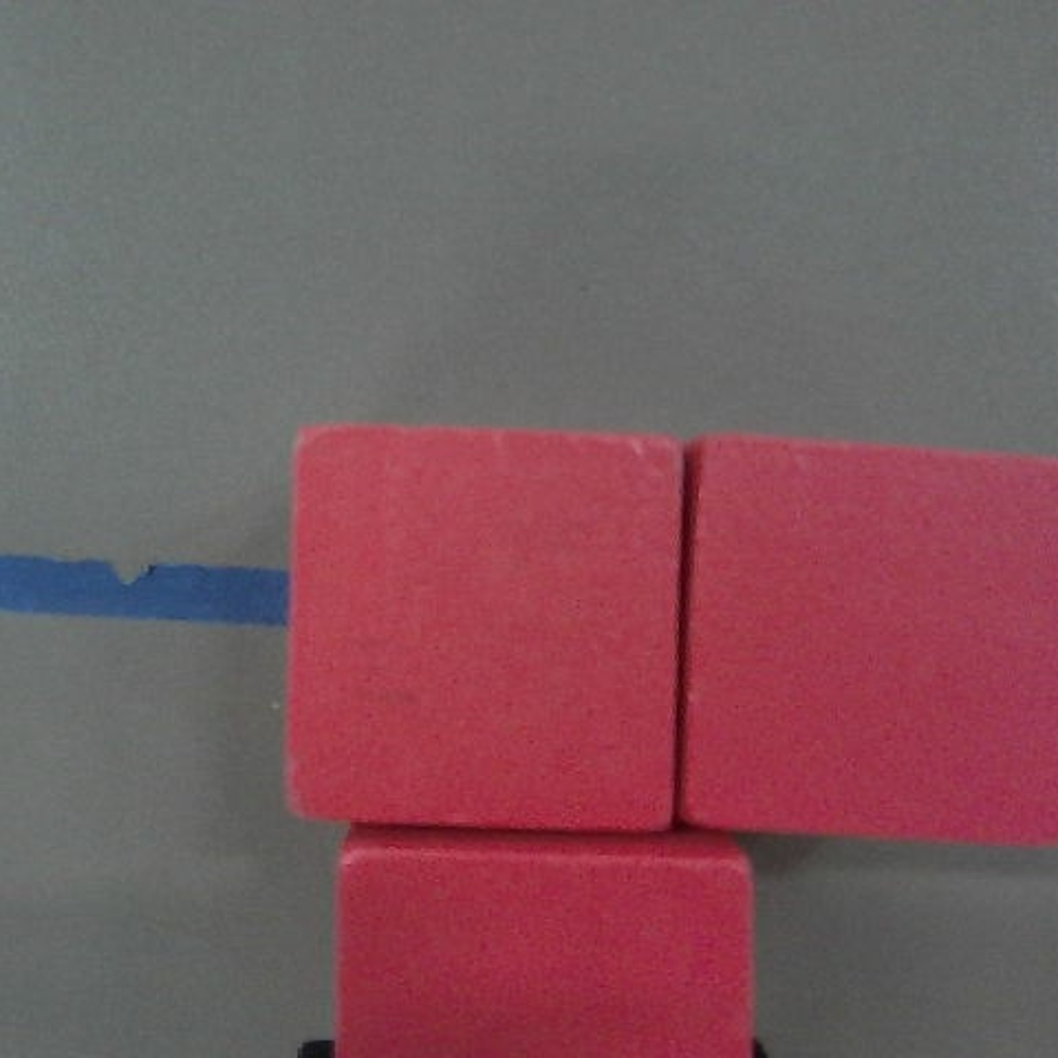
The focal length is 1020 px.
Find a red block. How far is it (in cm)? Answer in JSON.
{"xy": [884, 605], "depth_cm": 13.1}
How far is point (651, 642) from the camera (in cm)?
13.1
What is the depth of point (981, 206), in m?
0.182
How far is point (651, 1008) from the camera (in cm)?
12.8
